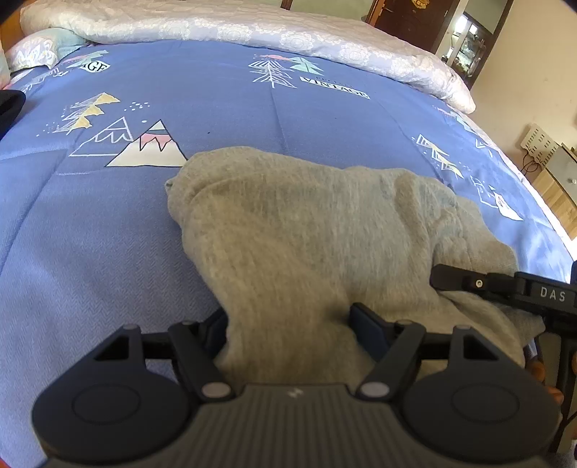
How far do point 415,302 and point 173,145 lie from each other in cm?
25.1

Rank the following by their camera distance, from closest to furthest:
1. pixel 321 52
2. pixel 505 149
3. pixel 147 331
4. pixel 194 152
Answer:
pixel 147 331 → pixel 194 152 → pixel 321 52 → pixel 505 149

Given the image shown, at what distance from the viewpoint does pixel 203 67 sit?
1.310 feet

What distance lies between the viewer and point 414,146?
39.4cm

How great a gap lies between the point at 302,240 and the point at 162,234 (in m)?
0.099

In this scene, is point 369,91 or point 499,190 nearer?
point 499,190

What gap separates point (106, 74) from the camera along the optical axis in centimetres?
32.1

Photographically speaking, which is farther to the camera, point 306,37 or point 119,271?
point 306,37

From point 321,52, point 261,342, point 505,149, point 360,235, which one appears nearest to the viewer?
point 261,342

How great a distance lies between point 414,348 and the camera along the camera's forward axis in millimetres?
77

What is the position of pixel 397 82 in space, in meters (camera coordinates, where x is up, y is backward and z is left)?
(0.550, -0.725, -0.340)

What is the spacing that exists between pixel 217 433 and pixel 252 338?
0.057m

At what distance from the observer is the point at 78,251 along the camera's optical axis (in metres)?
0.136

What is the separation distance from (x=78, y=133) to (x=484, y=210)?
551 mm

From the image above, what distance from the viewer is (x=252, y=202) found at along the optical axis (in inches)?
5.19

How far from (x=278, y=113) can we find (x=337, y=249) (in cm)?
26.5

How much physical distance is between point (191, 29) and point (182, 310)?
78.1cm

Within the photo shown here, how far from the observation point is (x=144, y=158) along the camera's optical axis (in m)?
0.210

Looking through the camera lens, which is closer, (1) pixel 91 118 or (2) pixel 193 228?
(2) pixel 193 228

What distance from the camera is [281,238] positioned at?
0.129 m

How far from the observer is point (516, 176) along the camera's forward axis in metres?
0.549

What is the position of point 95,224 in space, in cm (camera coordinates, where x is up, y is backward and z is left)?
(1.7, -15.4, 14.4)

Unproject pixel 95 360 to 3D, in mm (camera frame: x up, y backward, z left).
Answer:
(-35, -61, 63)
